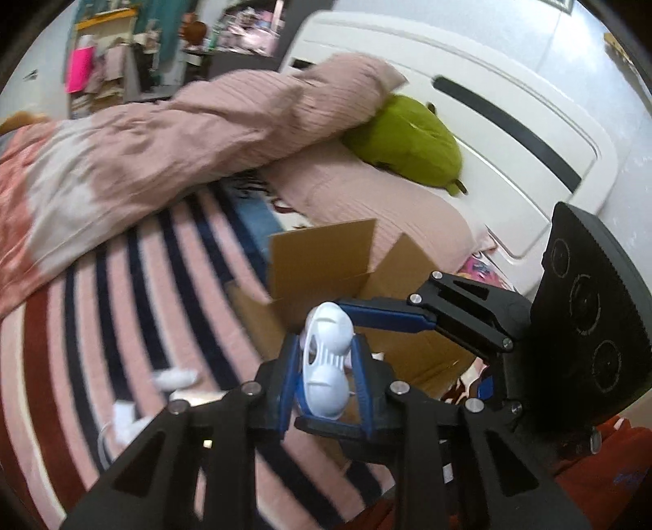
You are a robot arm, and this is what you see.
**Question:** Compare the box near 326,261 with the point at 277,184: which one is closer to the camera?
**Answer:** The box near 326,261 is the nearer one.

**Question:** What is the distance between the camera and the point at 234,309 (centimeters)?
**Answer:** 33.6 centimeters, roughly.

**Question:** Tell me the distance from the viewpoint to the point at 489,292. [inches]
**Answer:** It's about 5.0 inches away.

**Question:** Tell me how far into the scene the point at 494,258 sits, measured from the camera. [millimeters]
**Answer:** Roughly 587 millimeters.

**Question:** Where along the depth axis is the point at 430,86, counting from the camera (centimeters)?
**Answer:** That's 56.6 centimeters.

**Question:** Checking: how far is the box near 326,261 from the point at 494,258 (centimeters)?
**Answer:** It's about 58.0 centimeters.

